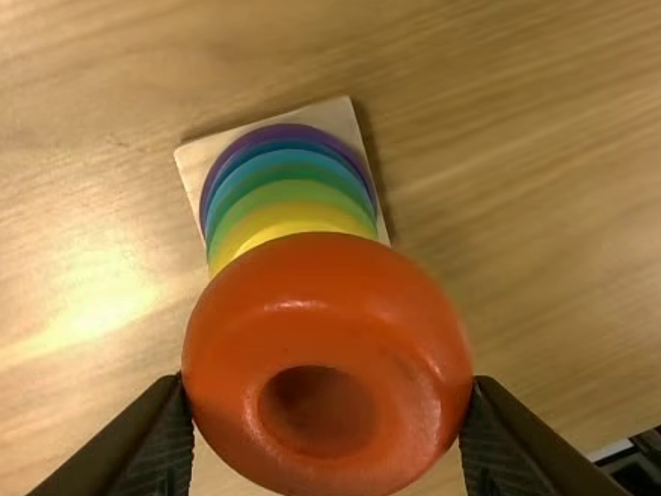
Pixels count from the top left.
Q1. Can you tell how far the spot at pixel column 602, row 0 is from the camera?
(a) 0.671 m
(b) 0.286 m
(c) 1.028 m
(d) 0.438 m
A1. b

Q2. From the camera's point of view, how much farther is the spot at pixel column 165, row 364 than the spot at pixel column 129, row 445?
(a) 0.236 m
(b) 0.076 m
(c) 0.134 m
A2. a

Q3. Identify the one closer to the camera: the spot at pixel column 411, row 24 or the spot at pixel column 263, row 356.
(a) the spot at pixel column 411, row 24
(b) the spot at pixel column 263, row 356
A3. b

Q4. Is it more than 0.55 m from the camera to the spot at pixel column 36, row 17?
(a) No
(b) Yes
A4. a

Q5. What's the camera's distance to the spot at pixel column 218, row 33?
(a) 0.268 m
(b) 0.439 m
(c) 0.718 m
A5. a

Q6. The spot at pixel column 602, row 0 from the spot at pixel column 165, row 364, distance?
(a) 1.313 m
(b) 0.133 m
(c) 0.286 m
(d) 0.613 m
A6. c

